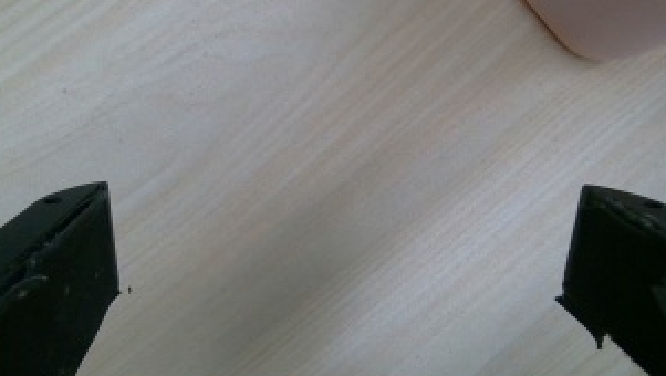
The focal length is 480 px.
Question: Compute the norm of the vector from the spot at pixel 226,301 to the spot at pixel 178,38. [centimeters]
Answer: Around 9.6 cm

Question: Depth of the spot at pixel 476,56 from the viewer? [centimeters]
Answer: Around 18.2 cm

Question: How far from the camera would you say the spot at pixel 647,111 is? [centimeters]
Answer: Around 18.8 cm

Question: How far is the spot at pixel 226,301 from me, looking through this camera? [centimeters]
Answer: Around 16.3 cm

Question: depth from camera for the spot at pixel 540,56
[centimeters]
Answer: Around 18.5 cm

Question: Where along the depth axis is the spot at pixel 423,286, counting from the camera? [centimeters]
Answer: Around 17.2 cm

